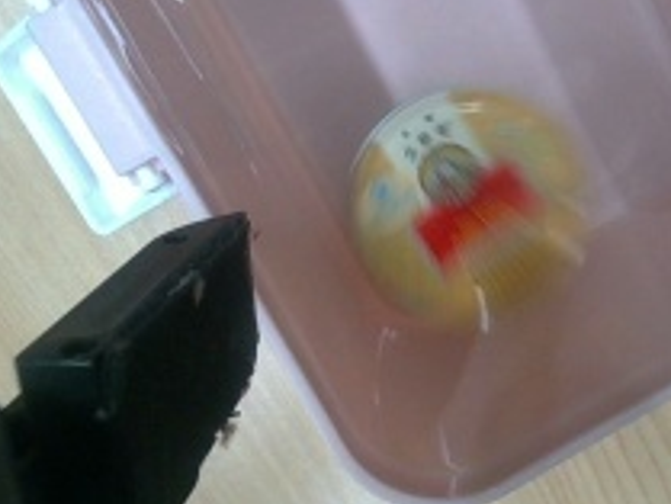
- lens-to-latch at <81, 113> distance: 13.5 cm
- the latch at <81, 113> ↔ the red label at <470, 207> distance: 13.4 cm
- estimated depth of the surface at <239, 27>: 25.3 cm
